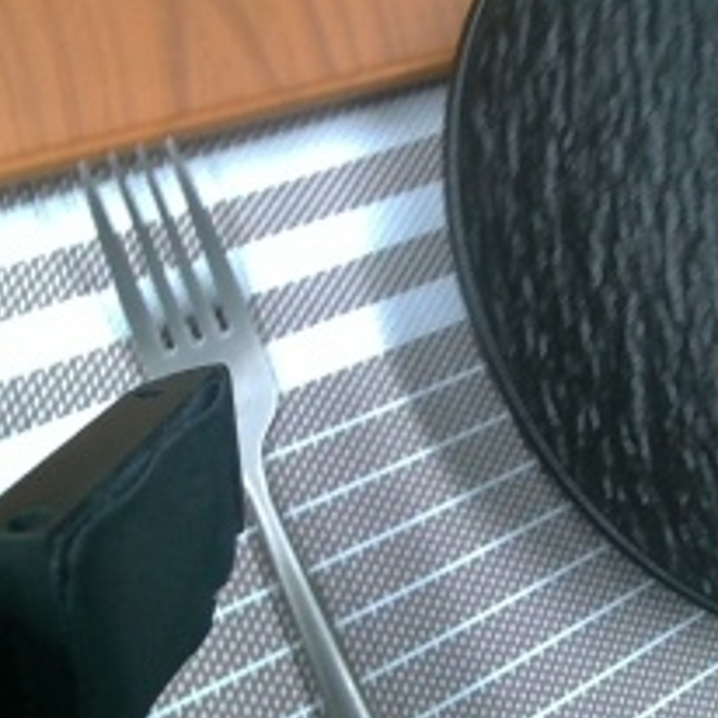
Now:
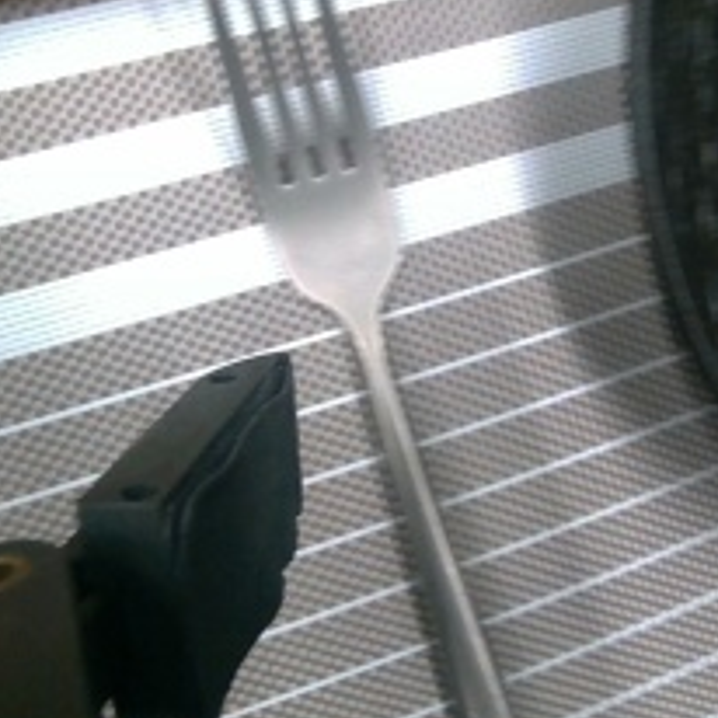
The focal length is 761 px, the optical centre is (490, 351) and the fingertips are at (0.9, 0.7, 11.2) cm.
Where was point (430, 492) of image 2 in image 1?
[323, 614]
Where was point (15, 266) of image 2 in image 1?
out of view
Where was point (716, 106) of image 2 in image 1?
[528, 250]
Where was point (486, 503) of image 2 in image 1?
[376, 618]
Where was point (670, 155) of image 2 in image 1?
[493, 292]
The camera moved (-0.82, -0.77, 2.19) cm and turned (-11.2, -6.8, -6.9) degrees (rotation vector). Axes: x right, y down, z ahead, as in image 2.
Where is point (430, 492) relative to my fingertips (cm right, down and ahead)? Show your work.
In image 1: (323, 614)
Lens distortion: small
Corrected for the turn = (323, 614) rotated by (11.2, 6.8, 6.9) degrees = (401, 438)
Disparity in y = 438 - 492 = -54 px
Pixels from centre = 438 - 351 = 87 px
Depth = (focal length × move down - pixels from centre × move ahead) / disparity = (761 × (-0.77) - 87 × 2.19) / (-54) = (-585.97 - 190.53) / (-54) = -776.5 / (-54) = 14.4 cm
Right of the camera = (x - centre x) × depth / focal length = (430 - 490) × 14.4 / 761 = -1.1 cm
Down from the camera = (y - centre y) × depth / focal length = (492 - 351) × 14.4 / 761 = 2.7 cm
Offset = (right, down, depth) - fingertips = (-1.1, 2.7, 14.4) - (0.9, 0.7, 11.2) = (-2.0, 2.0, 3.2) cm
Between the fingers? no
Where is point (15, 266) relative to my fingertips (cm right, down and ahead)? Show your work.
In image 1: out of view, so can't triangulate
Depth ≈ 13.4 cm
Right of the camera = (x - centre x) × depth / focal length = (15 - 490) × 13.4 / 761 = -8.4 cm
Down from the camera = (y - centre y) × depth / focal length = (266 - 351) × 13.4 / 761 = -1.5 cm
Offset = (right, down, depth) - fingertips = (-8.4, -1.5, 13.4) - (0.9, 0.7, 11.2) = (-9.3, -2.2, 2.2) cm
Between the fingers? no
